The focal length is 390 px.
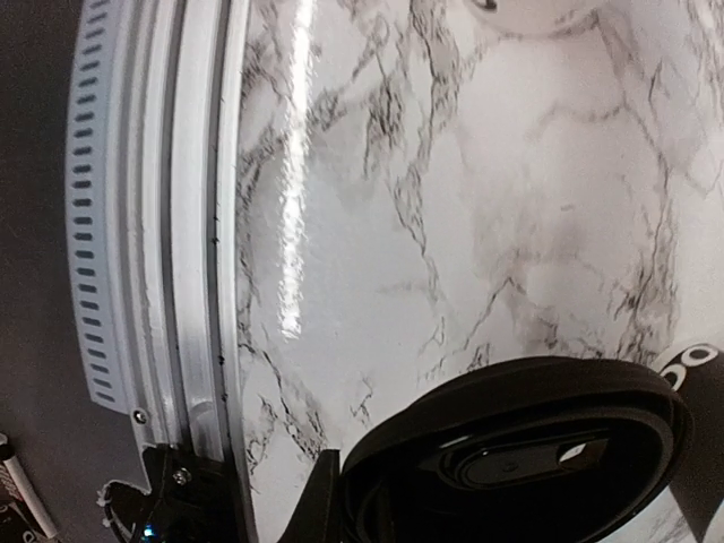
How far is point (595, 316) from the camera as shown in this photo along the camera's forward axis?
0.520 ft

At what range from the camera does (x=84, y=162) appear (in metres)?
0.189

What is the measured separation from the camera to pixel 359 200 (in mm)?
166

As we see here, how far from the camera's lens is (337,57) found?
154 millimetres

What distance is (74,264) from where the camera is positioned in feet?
0.668

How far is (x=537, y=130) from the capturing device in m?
0.147

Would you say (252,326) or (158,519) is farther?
(158,519)

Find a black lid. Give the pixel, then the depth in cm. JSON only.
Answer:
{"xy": [510, 453], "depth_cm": 8.3}

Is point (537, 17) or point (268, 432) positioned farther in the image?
point (268, 432)

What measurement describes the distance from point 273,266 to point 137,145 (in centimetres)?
10.2

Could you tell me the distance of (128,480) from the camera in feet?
0.775

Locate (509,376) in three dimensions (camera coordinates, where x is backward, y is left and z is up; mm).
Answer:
(-71, -31, -21)

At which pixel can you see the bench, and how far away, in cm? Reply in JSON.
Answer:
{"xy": [373, 225], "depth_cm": 16.7}

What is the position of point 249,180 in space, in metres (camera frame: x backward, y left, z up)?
(-0.172, 0.047, 0.041)

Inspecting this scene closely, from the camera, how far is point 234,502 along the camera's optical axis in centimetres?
21.8

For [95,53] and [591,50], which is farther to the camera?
[95,53]

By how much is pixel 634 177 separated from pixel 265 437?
0.752 feet

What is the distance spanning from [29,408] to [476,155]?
388mm

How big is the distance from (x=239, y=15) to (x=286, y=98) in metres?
0.055
